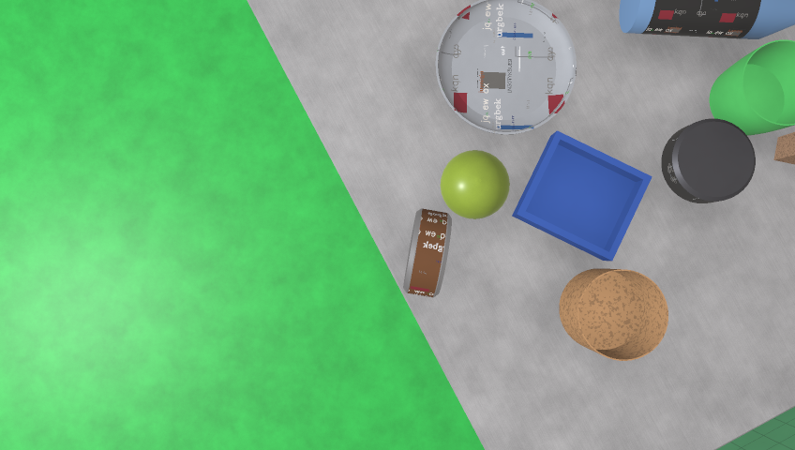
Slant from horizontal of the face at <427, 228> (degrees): 32
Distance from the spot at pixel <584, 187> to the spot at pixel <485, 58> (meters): 0.173
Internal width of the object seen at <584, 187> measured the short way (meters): 0.082
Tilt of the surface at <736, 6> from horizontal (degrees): 23
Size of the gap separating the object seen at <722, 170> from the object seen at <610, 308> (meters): 0.103
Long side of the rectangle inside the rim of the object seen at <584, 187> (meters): 0.094
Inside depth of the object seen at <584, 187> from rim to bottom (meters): 0.021
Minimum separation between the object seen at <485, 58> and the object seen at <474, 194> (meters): 0.027
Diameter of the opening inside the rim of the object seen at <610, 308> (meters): 0.084
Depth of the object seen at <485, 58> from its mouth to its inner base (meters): 0.013
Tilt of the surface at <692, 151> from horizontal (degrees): 0
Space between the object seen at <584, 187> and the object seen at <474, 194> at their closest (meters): 0.017
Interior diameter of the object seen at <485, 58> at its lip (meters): 0.143
